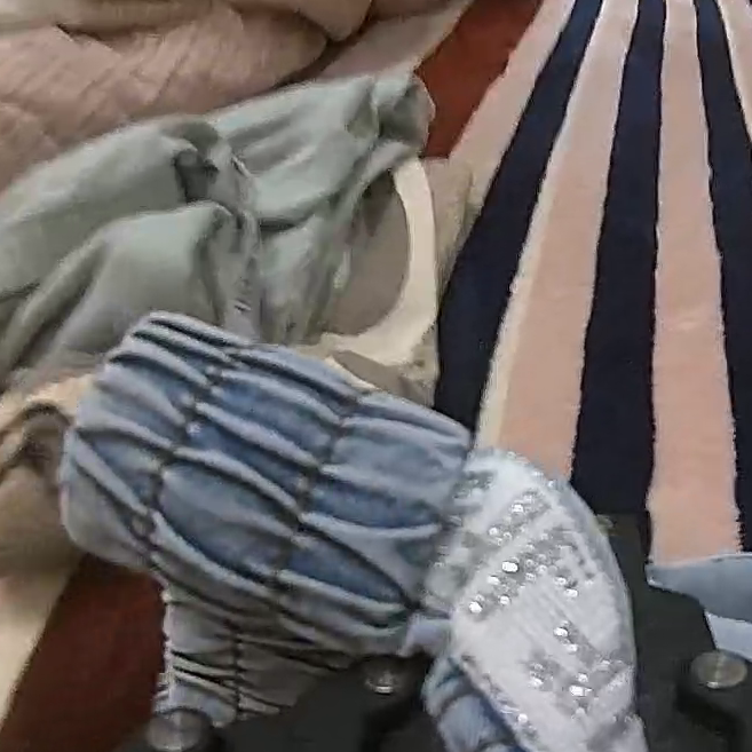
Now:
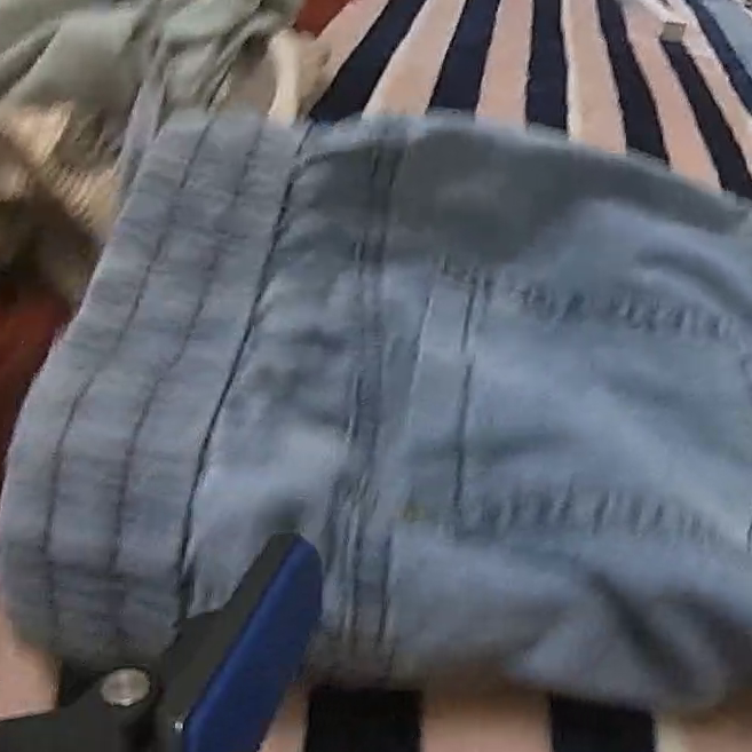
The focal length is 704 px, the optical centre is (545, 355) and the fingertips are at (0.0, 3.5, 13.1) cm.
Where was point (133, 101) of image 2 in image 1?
[219, 324]
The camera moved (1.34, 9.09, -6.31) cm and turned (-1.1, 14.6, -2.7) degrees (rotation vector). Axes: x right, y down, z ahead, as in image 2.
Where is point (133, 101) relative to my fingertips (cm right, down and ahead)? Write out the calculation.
Match in image 1: (219, 324)
Lens distortion: too large to triangulate
Estimated depth: about 24.8 cm
Right of the camera: about -17.6 cm
Down from the camera: about -10.8 cm
Offset = (right, down, depth) - fingertips = (-17.6, -10.8, 24.8) - (0.0, 3.5, 13.1) = (-17.6, -14.3, 11.7) cm
Is that point where the fingertips would close? no
